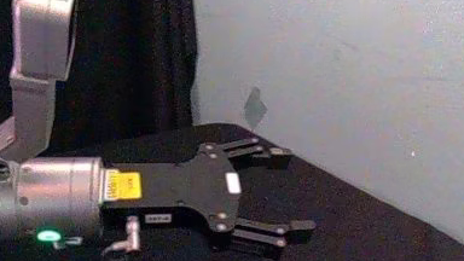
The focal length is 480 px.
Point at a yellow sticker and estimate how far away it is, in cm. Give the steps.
Pixel: (121, 184)
Edge pixels: (105, 184), (140, 184)
Span in the image = 140 − 105 = 35 px
Physical span ≈ 2.4 cm
Distance from the camera = focal length × physical span ÷ span in the image = 480 × 2.4 ÷ 35 = 32.9 cm
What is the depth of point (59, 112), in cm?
89.3
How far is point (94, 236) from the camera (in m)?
0.329
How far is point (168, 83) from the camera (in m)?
0.937
